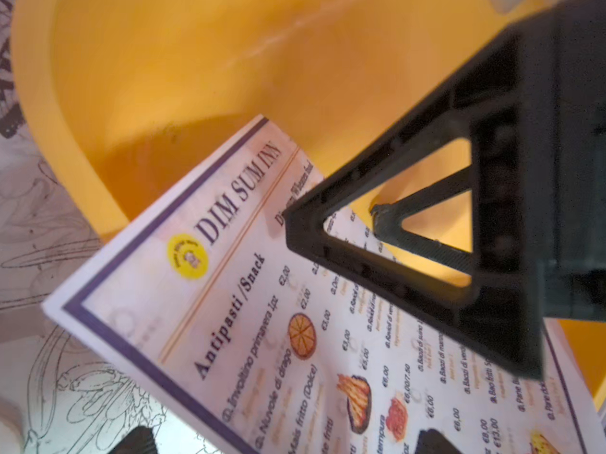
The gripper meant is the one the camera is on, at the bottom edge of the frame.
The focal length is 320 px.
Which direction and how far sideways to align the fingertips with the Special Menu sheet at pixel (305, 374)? Right: 0.005 m.
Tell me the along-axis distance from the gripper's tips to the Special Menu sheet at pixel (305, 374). 0.016 m.
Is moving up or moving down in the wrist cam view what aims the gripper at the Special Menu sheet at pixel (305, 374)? Up.
